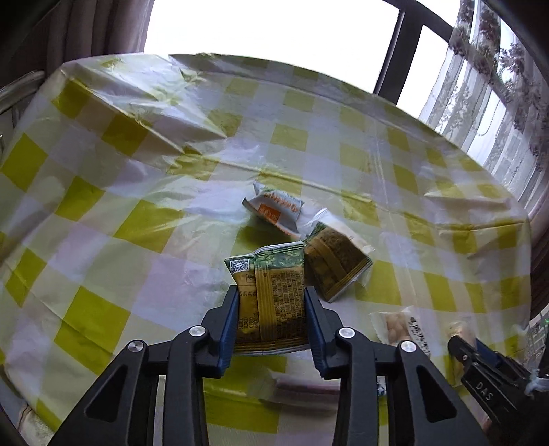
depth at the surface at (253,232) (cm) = 19.3
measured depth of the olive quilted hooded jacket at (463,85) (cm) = not in view
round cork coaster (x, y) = not in the image
